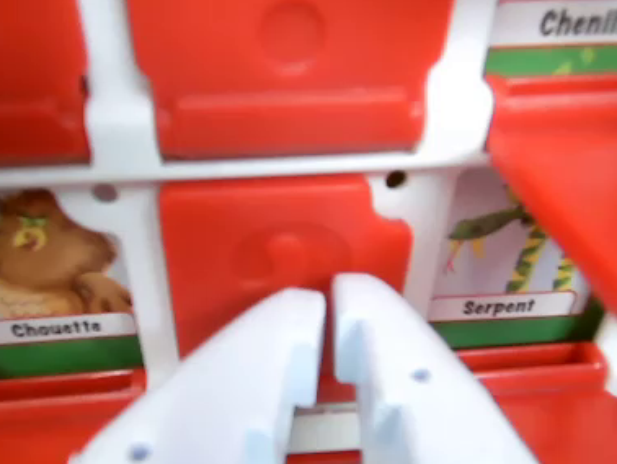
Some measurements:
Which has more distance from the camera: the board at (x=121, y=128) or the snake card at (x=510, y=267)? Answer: snake card
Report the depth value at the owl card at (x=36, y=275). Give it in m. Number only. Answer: 0.072
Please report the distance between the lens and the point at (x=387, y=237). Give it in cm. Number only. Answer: 6.5
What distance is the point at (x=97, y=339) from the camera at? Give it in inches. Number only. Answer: 3.1
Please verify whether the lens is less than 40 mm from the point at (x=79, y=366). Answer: no
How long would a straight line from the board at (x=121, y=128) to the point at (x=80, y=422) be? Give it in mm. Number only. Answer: 44
